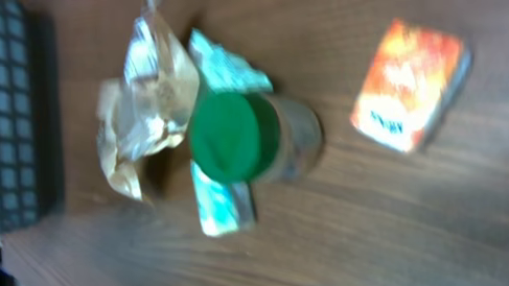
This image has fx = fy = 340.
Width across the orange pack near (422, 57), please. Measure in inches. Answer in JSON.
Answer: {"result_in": 2.1}
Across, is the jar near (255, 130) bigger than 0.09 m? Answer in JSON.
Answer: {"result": false}
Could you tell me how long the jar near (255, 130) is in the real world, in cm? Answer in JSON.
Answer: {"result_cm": 10.2}
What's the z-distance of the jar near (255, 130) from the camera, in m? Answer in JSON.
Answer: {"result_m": 0.217}
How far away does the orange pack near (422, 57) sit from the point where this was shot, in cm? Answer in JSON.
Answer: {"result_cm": 21.0}
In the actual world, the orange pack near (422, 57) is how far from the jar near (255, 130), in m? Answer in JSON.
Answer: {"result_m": 0.114}
